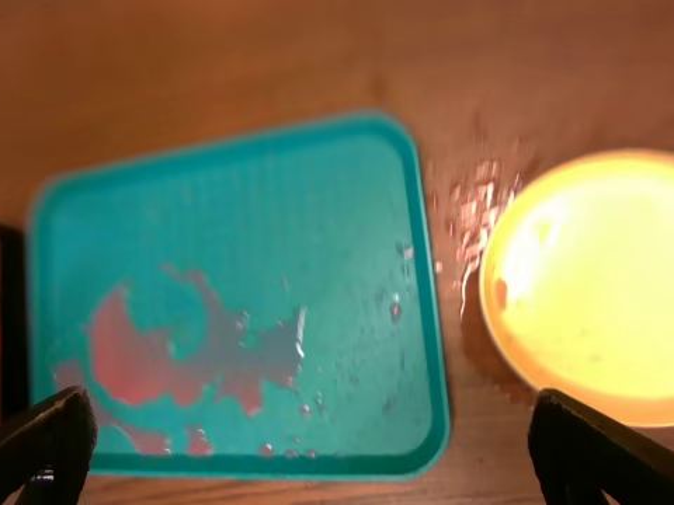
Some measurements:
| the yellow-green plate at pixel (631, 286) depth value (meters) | 0.35 |
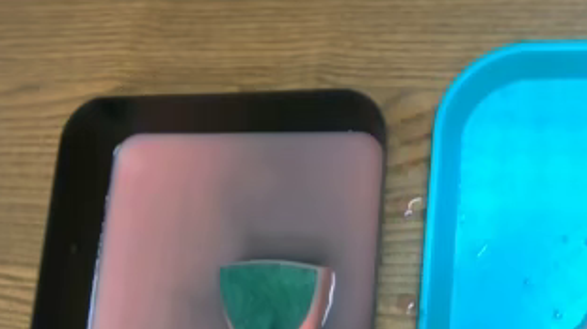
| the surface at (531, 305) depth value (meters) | 0.29 |
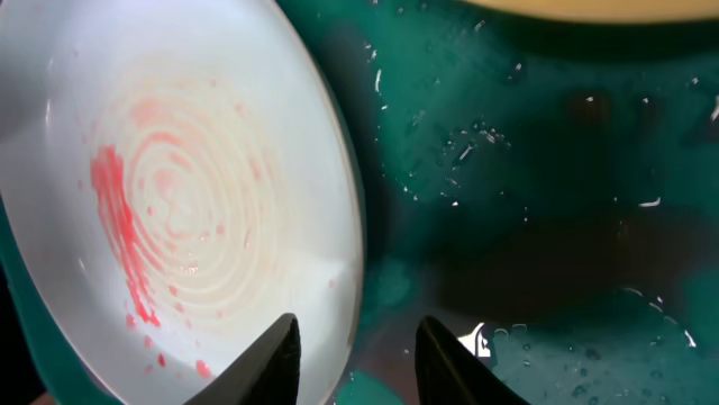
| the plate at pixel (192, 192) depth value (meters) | 0.14 |
